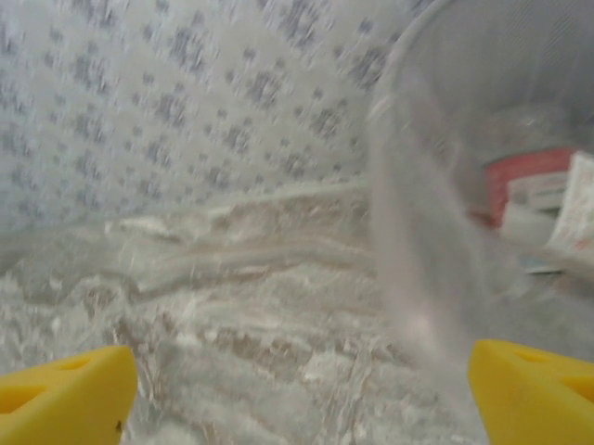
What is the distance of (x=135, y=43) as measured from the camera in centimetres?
35.2

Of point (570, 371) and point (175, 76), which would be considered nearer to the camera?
point (570, 371)

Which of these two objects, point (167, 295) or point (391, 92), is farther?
point (167, 295)

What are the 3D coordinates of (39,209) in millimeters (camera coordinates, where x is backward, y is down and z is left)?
(-602, -23, 434)

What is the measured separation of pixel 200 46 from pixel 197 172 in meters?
0.20

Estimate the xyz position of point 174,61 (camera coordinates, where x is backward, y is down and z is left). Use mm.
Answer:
(-369, -166, 126)

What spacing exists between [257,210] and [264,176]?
0.166 ft

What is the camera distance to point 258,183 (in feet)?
1.77

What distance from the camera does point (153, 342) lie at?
1.507 feet

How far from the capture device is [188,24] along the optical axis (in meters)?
0.34

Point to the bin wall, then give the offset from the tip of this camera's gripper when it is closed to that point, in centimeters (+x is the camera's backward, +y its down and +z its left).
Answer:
(418,232), offset (-4.9, -3.2, -4.6)

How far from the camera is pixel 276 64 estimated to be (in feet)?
1.22

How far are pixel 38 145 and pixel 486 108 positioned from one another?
1.731ft

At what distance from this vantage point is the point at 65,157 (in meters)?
0.49

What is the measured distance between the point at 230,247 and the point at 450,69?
353mm

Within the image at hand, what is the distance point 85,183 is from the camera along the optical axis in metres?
0.54

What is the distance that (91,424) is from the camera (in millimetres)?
75

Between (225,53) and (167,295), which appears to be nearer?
(225,53)
